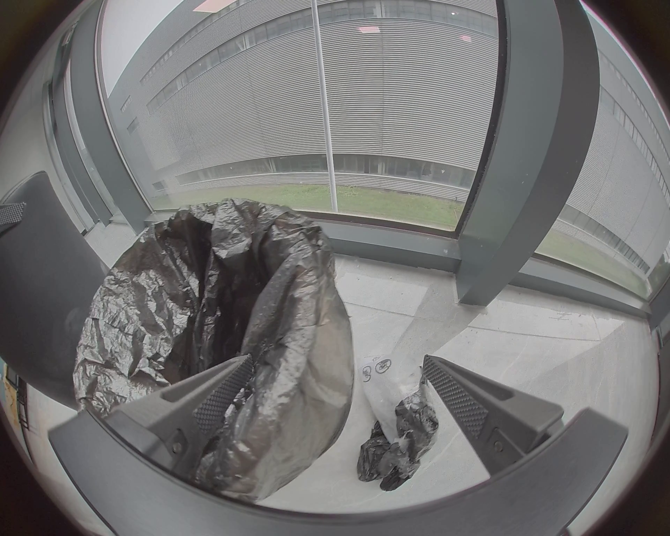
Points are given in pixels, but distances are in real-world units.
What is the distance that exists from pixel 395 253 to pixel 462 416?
0.35m

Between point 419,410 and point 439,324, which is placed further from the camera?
point 439,324

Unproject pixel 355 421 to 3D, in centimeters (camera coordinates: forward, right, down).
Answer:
(21.4, 3.0, 21.9)

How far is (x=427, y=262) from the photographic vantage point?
0.37 metres

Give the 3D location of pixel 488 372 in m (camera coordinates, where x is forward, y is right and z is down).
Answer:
(0.224, 0.263, 0.177)

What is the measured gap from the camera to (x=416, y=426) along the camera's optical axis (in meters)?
0.14

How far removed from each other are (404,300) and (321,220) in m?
0.28

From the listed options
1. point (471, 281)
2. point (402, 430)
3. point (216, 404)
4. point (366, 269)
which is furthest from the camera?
point (366, 269)

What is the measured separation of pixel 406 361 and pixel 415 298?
163 mm

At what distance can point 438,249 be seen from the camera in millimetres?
356

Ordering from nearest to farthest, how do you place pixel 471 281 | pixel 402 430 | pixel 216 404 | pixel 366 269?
pixel 216 404
pixel 402 430
pixel 471 281
pixel 366 269

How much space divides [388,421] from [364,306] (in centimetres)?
19.9

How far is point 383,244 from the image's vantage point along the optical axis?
0.38m

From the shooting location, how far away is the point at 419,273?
37.6cm

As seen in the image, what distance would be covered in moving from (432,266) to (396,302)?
0.12 m

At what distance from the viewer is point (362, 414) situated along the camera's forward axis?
21.8cm

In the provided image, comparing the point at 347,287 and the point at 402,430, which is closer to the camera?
the point at 402,430

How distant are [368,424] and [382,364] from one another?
99 millimetres

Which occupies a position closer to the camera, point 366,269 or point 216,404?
point 216,404

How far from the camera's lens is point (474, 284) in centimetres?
27.0

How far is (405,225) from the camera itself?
413mm

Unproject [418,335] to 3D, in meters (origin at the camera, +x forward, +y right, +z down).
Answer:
(0.289, 0.146, 0.117)

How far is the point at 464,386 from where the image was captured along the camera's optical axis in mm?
55
